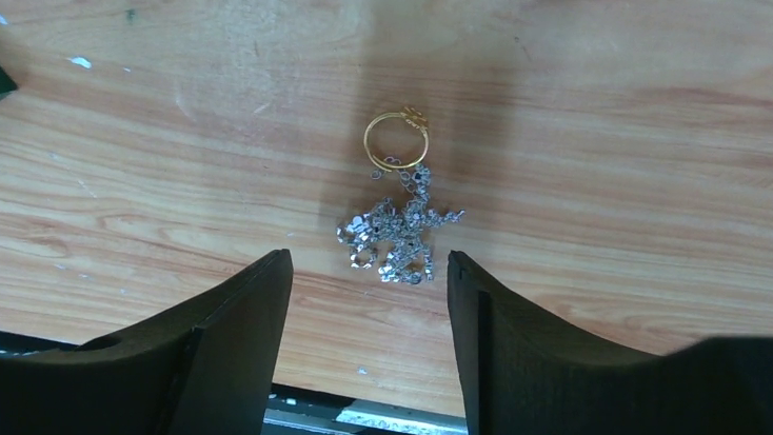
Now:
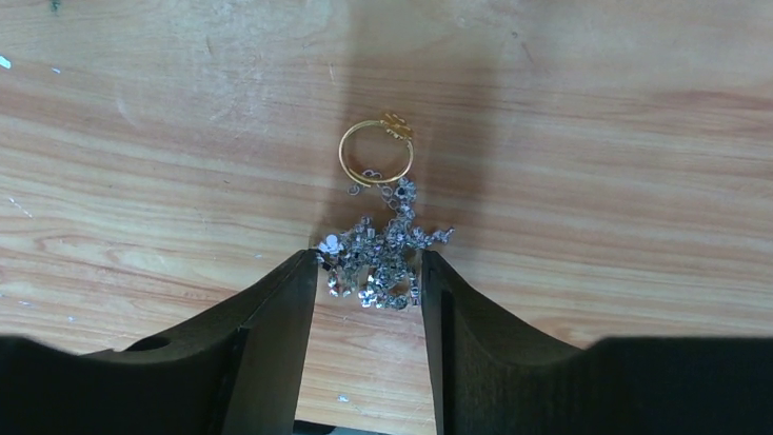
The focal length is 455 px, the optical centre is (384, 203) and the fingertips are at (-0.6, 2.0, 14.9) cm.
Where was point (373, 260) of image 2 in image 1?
[393, 238]
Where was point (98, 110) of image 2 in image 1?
[159, 103]
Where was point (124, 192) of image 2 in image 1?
[176, 175]
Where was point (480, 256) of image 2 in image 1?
[487, 236]
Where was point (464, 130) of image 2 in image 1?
[473, 121]
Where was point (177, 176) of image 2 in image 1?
[222, 161]
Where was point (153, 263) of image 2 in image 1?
[197, 240]
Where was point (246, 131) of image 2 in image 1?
[285, 122]
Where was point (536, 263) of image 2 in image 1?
[537, 243]
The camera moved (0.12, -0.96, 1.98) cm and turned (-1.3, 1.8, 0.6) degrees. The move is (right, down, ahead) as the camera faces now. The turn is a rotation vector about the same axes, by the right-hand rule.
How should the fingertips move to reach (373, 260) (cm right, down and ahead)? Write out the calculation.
Same point in image 1: (393, 238)
Lens distortion: small
With the camera's turn undone = (393, 238) rotated by (1.3, -1.8, -0.6) degrees = (379, 228)
Shift in y = 228 - 260 = -32 px
Pixels from centre = 228 - 203 = 25 px
Depth = (focal length · move down - pixels from centre · move ahead) / shift = (455 · (-0.96) - 25 · 1.98) / (-32) = (-436.8 - 49.5) / (-32) = -486.3 / (-32) = 15.2 cm
Right of the camera = (x - centre x) · depth / focal length = (373 - 384) · 15.2 / 455 = -0.4 cm
Down from the camera = (y - centre y) · depth / focal length = (260 - 203) · 15.2 / 455 = 1.9 cm
From the fingertips = (right, down, depth) - fingertips = (-0.4, 1.9, 15.2) - (-0.6, 2.0, 14.9) = (0.2, -0.1, 0.3) cm
Between the fingers? yes
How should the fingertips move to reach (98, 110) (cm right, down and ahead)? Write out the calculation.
Same point in image 1: (159, 103)
Lens distortion: small
With the camera's turn undone = (159, 103) rotated by (1.3, -1.8, -0.6) degrees = (139, 93)
Shift in x = 139 - 98 = 41 px
Pixels from centre = 139 - 384 = -245 px
Depth = (focal length · move right - pixels from centre · move ahead) / shift = (455 · 0.12 - (-245) · 1.98) / 41 = (54.6 - (-485.1)) / 41 = 539.7 / 41 = 13.2 cm
Right of the camera = (x - centre x) · depth / focal length = (98 - 384) · 13.2 / 455 = -8.3 cm
Down from the camera = (y - centre y) · depth / focal length = (110 - 203) · 13.2 / 455 = -2.7 cm
From the fingertips = (right, down, depth) - fingertips = (-8.3, -2.7, 13.2) - (-0.6, 2.0, 14.9) = (-7.7, -4.7, -1.7) cm
Between the fingers? no
